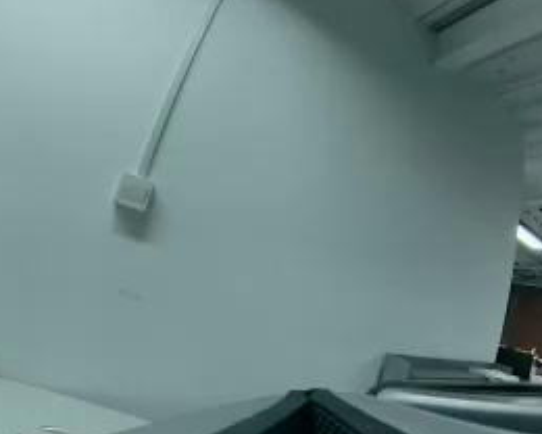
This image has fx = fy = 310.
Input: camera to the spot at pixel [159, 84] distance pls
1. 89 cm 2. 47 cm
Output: 1
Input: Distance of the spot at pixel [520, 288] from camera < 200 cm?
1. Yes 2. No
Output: 2
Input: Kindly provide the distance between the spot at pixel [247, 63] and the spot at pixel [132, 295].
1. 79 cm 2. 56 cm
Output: 1
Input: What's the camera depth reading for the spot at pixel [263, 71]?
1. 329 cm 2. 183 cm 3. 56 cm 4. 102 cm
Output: 4
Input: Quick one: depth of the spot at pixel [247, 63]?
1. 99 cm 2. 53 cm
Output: 1
